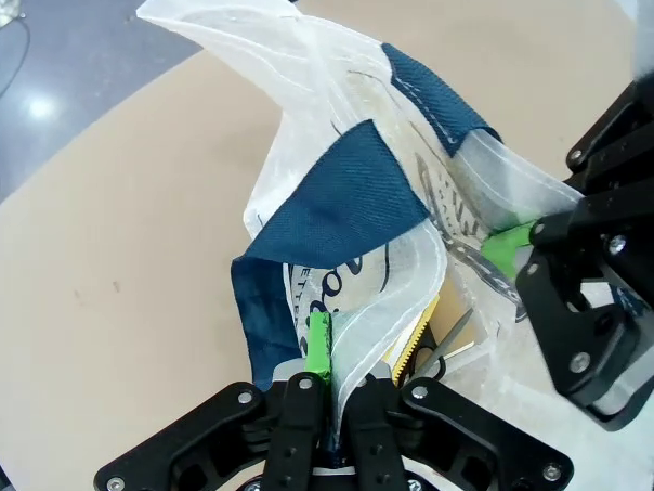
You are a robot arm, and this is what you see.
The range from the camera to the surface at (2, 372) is 0.38 metres.
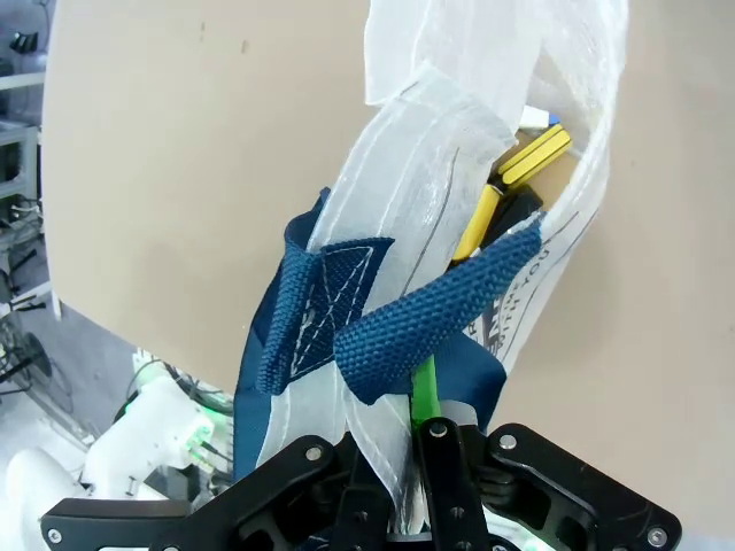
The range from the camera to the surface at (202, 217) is 0.42 metres.
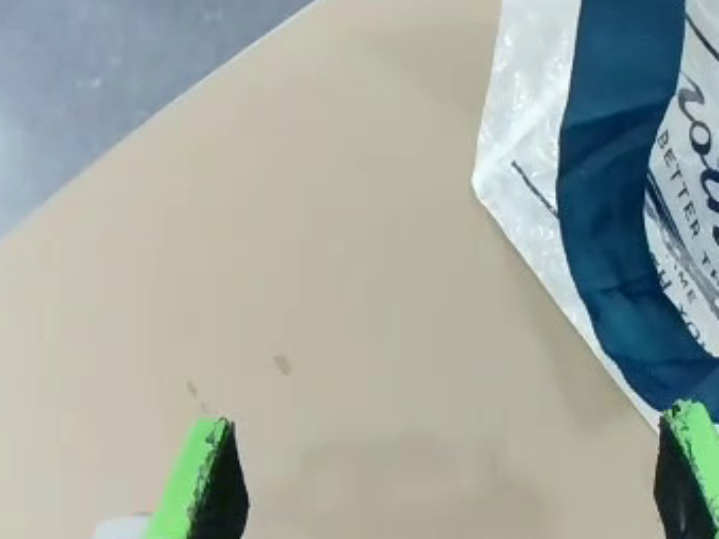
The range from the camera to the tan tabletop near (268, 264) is 0.46 metres.
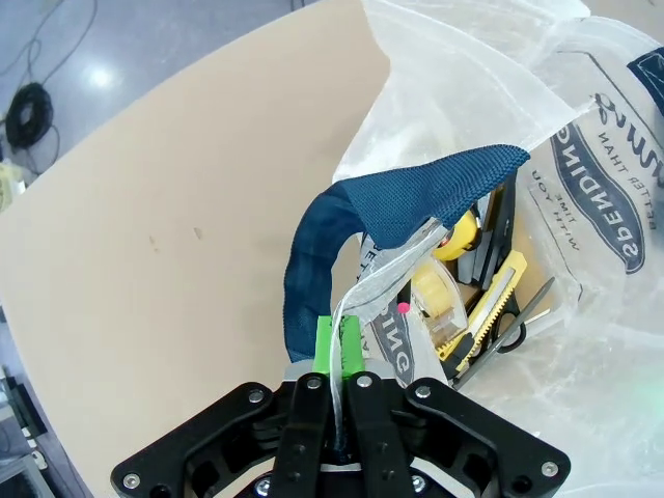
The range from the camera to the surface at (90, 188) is 0.40 metres.
